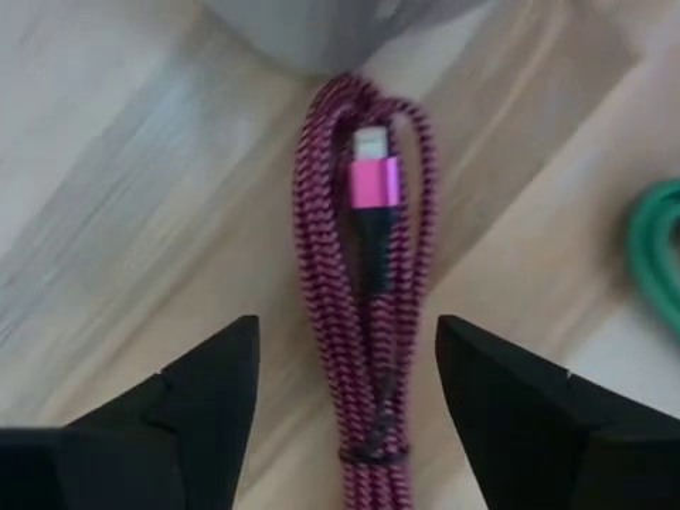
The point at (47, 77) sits ten centimetres from the camera.
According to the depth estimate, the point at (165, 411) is six centimetres from the camera.
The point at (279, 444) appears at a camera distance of twelve centimetres.
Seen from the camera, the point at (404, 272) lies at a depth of ten centimetres.
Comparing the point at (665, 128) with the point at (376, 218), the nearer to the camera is the point at (376, 218).
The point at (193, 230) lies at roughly eleven centimetres from the camera.
